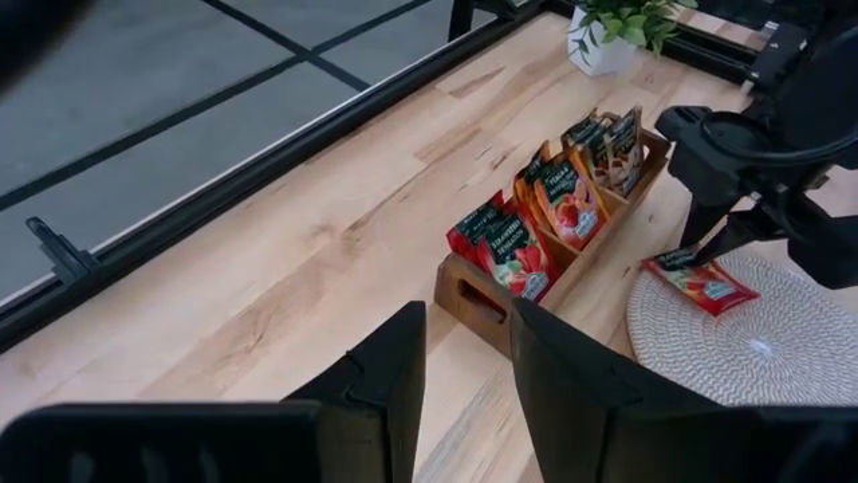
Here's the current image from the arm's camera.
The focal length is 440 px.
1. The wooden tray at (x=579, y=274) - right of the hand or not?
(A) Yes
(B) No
A
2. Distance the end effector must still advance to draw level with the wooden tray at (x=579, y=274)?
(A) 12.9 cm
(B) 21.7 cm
B
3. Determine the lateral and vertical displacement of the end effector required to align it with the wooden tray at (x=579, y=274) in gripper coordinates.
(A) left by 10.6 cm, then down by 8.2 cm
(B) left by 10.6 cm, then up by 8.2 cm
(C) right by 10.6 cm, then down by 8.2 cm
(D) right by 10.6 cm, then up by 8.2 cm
C
